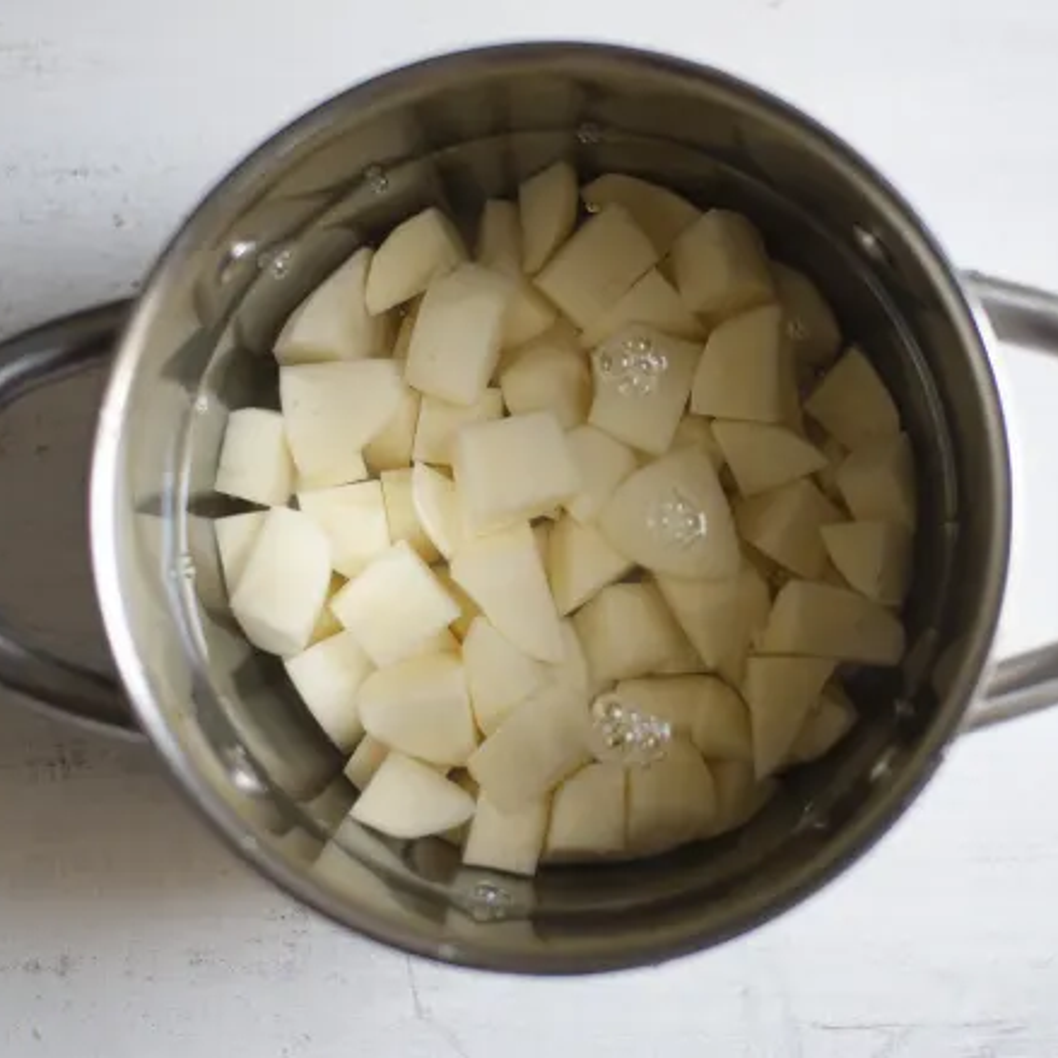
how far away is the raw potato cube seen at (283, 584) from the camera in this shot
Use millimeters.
600 millimeters
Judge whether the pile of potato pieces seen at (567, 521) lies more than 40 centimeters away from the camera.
Yep
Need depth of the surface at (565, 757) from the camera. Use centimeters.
61.0 centimeters
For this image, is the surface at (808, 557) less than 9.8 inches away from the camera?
Nope
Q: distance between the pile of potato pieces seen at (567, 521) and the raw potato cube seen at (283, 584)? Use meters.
0.077 meters
